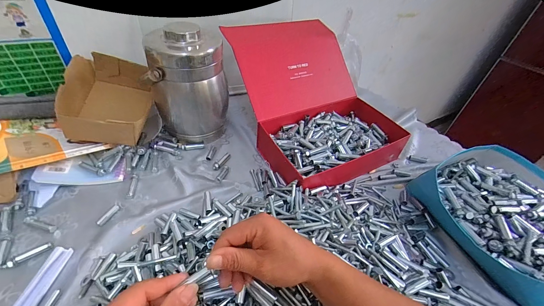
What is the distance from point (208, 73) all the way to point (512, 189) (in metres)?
0.618

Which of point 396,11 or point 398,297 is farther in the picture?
point 396,11

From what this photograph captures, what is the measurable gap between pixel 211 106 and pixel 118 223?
0.943 feet

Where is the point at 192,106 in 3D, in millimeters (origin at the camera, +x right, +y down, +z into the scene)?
(-173, -100, 521)

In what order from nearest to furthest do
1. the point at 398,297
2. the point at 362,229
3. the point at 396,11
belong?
the point at 398,297 < the point at 362,229 < the point at 396,11

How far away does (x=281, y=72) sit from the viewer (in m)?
0.573

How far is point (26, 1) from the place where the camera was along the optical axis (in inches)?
17.75

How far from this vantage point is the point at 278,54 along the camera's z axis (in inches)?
23.21

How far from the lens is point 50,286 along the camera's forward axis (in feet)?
1.103

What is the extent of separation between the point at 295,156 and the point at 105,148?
1.298ft

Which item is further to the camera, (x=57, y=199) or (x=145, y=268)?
(x=57, y=199)

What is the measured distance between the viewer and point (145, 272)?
0.333 metres

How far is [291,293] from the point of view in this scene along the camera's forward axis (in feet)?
1.018

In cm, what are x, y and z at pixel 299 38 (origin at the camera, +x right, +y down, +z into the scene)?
(7.1, -29.7, 62.5)

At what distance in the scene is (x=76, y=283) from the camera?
1.128 feet

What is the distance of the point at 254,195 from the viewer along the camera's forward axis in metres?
0.477

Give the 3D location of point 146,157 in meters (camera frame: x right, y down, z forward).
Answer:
(-0.270, 0.010, 0.517)

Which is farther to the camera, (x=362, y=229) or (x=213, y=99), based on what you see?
(x=213, y=99)

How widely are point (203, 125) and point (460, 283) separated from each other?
56.7cm

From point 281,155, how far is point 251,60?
0.245 m

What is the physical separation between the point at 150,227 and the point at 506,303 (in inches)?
22.52

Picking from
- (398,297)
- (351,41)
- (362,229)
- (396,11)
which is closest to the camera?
(398,297)

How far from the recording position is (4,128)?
45.7 cm
